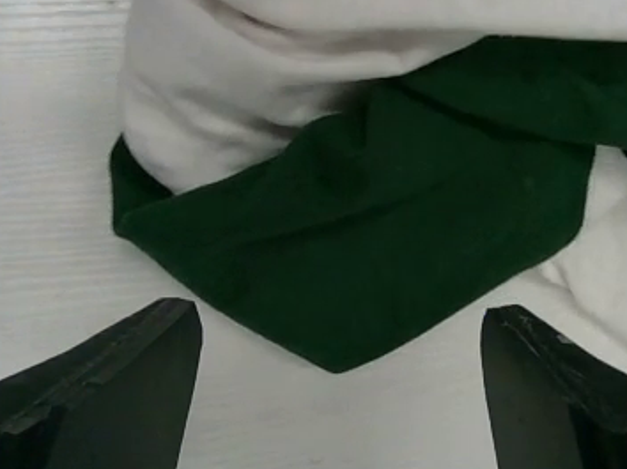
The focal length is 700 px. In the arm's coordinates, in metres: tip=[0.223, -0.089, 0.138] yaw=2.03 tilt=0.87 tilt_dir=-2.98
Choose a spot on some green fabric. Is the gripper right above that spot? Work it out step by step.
Green fabric: at (411, 200)
Spot straight below the gripper: (253, 267)
Error right in the picture ~ 0.050 m
Error up in the picture ~ 0.023 m
Picture right, in the arm's axes = (cos(yaw), sin(yaw)) = (cos(2.03), sin(2.03)) = (-0.443, 0.896)
Picture up, in the arm's axes = (-sin(yaw), cos(yaw)) = (-0.896, -0.443)
Move = error right * picture right + error up * picture up = 0.050 * (-0.443, 0.896) + 0.023 * (-0.896, -0.443) = (-0.043, 0.035) m
New position = tip + move = (0.223, -0.089) + (-0.043, 0.035) = (0.180, -0.054) m
Distance to move = sqrt((-0.043)**2 + 0.035**2) = 0.055 m
Lined up (within 0.02 m)? 0.055 >= 0.02, so no
